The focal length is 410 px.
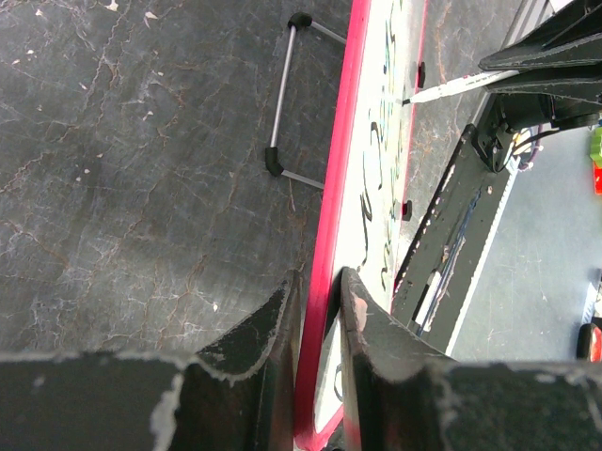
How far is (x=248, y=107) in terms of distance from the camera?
1.130ft

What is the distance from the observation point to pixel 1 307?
244mm

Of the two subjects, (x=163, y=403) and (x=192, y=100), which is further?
(x=192, y=100)

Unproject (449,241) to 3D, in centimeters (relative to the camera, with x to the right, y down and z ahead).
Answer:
(18.6, 1.9, 49.8)

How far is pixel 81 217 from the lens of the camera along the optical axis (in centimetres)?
27.0

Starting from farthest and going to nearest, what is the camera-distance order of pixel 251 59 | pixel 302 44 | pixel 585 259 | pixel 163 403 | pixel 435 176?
pixel 585 259, pixel 435 176, pixel 302 44, pixel 251 59, pixel 163 403

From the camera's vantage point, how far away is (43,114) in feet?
0.855

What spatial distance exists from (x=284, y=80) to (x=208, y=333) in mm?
226

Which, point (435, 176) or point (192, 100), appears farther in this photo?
point (435, 176)

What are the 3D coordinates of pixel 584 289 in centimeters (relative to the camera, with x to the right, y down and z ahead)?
(54.3, 12.4, 74.3)

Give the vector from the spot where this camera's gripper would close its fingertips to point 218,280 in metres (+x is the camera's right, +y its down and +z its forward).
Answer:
(-0.070, 0.024, 0.173)

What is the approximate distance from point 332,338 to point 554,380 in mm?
99

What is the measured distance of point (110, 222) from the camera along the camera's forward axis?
0.917 feet

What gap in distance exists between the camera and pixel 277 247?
35.5 centimetres

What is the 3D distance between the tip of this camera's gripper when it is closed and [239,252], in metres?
0.192

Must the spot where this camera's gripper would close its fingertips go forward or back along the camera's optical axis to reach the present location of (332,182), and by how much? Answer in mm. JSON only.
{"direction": "back", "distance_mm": 24}

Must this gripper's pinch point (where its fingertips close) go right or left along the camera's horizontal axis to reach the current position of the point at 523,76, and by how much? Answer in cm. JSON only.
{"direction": "right", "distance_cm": 14.7}

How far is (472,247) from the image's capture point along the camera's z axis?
0.527 m

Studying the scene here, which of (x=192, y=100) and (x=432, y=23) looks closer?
(x=192, y=100)

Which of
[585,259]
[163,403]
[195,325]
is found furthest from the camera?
[585,259]

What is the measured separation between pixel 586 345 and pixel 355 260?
29.94 inches

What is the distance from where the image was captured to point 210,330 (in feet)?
1.037

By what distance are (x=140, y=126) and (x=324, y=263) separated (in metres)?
0.226

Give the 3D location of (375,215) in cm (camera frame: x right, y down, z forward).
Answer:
(3.6, -0.5, 19.4)

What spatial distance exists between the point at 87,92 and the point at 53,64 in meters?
0.024

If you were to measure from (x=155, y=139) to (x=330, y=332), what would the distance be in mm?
229

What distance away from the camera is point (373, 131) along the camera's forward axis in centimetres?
16.8
